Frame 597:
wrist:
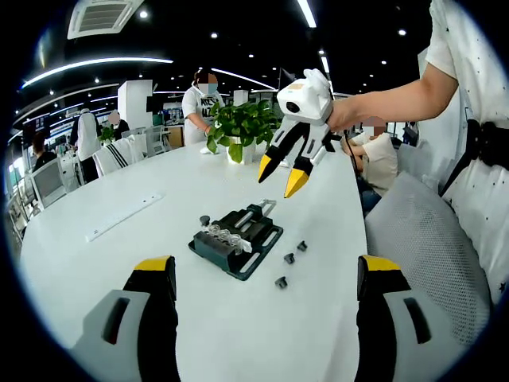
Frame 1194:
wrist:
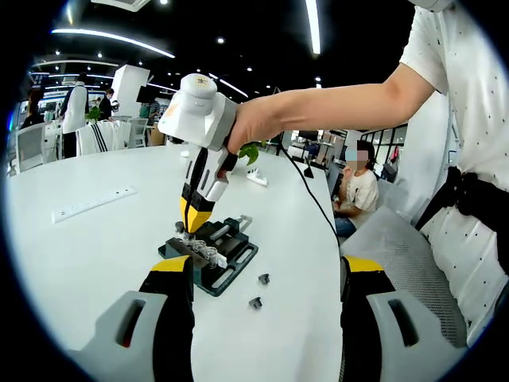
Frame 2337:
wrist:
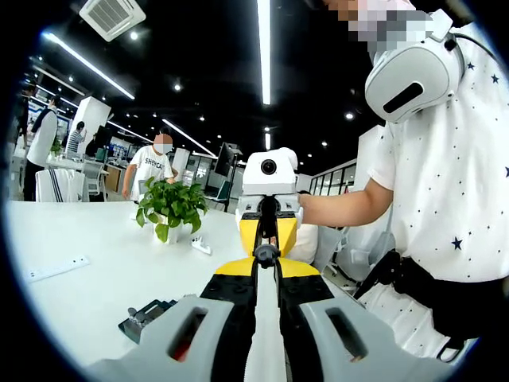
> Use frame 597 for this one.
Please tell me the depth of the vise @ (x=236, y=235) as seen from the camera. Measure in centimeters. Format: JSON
{"value_cm": 26.2}
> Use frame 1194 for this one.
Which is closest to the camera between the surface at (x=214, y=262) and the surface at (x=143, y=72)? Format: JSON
{"value": "surface at (x=214, y=262)"}
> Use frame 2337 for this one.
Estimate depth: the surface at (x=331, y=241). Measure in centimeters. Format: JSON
{"value_cm": 121.0}
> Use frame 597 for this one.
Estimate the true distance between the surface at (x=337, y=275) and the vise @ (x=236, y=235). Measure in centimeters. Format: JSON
{"value_cm": 18.7}
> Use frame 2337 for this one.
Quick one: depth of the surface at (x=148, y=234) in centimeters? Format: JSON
{"value_cm": 65.1}
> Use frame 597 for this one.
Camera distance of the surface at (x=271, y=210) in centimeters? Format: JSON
{"value_cm": 42.8}
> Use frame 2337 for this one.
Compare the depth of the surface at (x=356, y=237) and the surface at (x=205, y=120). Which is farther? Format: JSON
{"value": "surface at (x=205, y=120)"}
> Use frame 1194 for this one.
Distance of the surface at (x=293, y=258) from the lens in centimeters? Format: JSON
{"value_cm": 33.1}
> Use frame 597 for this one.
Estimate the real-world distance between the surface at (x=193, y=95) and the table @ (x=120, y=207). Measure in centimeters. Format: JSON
{"value_cm": 134.7}
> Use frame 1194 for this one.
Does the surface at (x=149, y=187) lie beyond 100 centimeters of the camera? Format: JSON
{"value": false}
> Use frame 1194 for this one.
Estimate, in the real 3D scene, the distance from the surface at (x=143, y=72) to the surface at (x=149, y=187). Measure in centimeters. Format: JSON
{"value_cm": 577.0}
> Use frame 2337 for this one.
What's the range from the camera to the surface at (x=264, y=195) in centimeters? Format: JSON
{"value_cm": 24.8}
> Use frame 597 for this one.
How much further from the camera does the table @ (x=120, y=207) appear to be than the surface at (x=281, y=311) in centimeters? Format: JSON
{"value_cm": 20.5}
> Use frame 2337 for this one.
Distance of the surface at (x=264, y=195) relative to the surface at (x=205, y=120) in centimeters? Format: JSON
{"value_cm": 443.6}
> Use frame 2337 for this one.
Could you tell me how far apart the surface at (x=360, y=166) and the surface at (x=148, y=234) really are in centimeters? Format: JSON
{"value_cm": 302.4}
